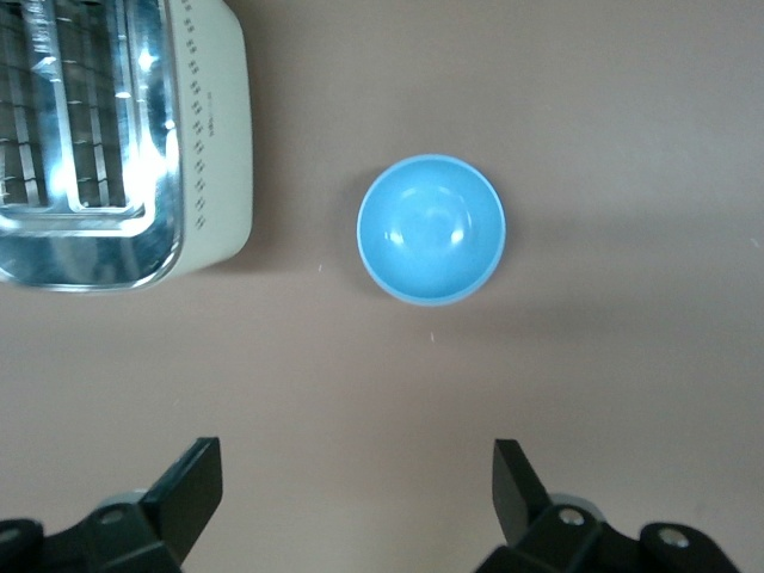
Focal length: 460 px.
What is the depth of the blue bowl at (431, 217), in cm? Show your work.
True size ≈ 13.6 cm
Edges: (431, 155), (431, 305)
Size in pixels = 305 - 155 = 150 px
Distance = focal length × true size / size in pixels = 460 × 13.6 / 150 = 41.7 cm
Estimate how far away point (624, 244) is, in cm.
47.3
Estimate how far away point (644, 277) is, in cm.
47.9
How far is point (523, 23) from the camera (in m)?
0.436
